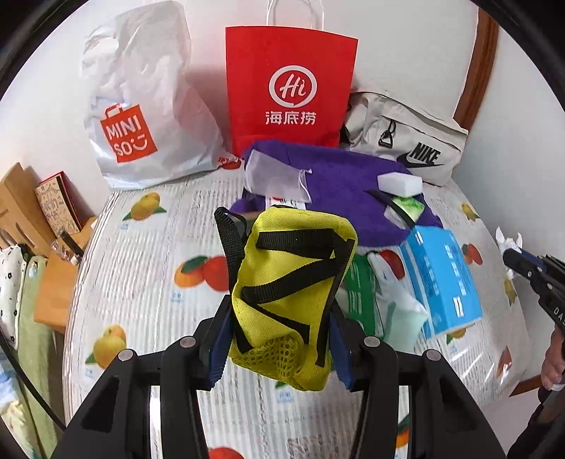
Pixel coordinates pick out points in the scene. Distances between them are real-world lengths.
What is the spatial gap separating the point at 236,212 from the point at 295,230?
178mm

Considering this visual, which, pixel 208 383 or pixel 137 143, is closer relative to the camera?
pixel 208 383

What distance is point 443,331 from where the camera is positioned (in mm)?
191

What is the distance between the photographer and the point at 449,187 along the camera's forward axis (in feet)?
1.494

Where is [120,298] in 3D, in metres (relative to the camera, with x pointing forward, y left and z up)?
(0.230, 0.214, -0.071)

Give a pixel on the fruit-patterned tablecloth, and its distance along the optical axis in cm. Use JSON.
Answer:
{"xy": [148, 282], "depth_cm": 24.9}

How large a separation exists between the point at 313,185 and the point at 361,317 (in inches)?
9.30

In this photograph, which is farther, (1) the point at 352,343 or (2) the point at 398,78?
(2) the point at 398,78

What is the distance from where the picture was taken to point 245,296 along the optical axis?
101 millimetres

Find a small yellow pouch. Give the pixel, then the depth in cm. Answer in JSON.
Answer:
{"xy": [290, 293], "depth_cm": 10.2}

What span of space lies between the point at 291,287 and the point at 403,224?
11.47 inches

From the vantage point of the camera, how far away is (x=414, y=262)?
0.269 meters

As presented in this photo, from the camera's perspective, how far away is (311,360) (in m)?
0.097

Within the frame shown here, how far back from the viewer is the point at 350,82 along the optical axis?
11.88 inches

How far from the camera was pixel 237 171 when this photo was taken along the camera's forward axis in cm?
38.8

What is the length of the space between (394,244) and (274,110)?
1.016ft

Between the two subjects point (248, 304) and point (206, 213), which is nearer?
point (248, 304)

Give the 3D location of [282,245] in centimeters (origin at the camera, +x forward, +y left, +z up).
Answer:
(11.5, -0.2, 0.0)

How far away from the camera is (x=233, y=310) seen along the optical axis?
10.2 cm
